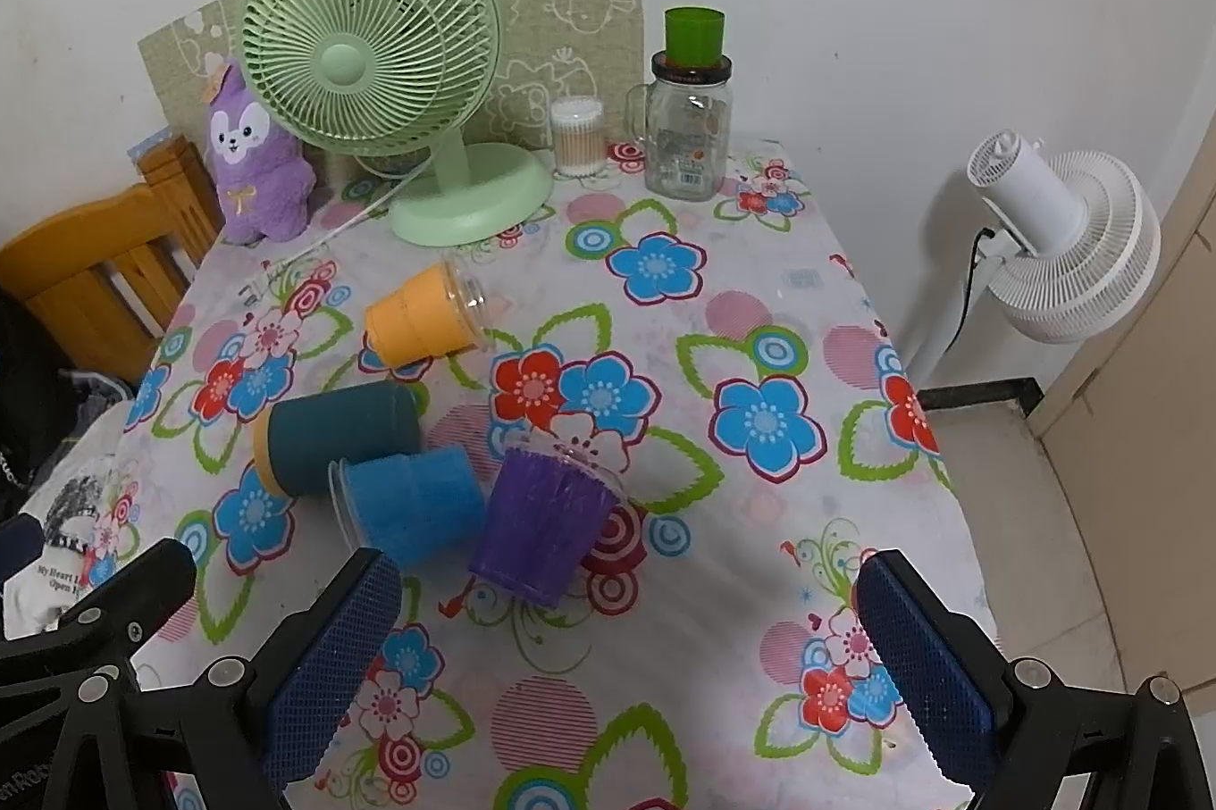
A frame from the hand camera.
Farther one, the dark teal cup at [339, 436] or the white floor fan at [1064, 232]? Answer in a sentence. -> Between the dark teal cup at [339, 436] and the white floor fan at [1064, 232], the more distant from the lens is the white floor fan.
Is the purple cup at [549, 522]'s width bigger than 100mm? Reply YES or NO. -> NO
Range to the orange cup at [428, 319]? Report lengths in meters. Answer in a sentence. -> From the lens, the orange cup at [428, 319] is about 0.366m away.
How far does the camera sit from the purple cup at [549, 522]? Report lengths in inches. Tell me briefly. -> The purple cup at [549, 522] sits 10.7in from the camera.
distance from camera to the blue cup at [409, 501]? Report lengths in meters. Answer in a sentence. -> The blue cup at [409, 501] lies at roughly 0.278m from the camera.
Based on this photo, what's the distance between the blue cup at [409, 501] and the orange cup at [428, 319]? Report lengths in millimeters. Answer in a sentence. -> The Euclidean distance from the blue cup at [409, 501] to the orange cup at [428, 319] measures 143mm.
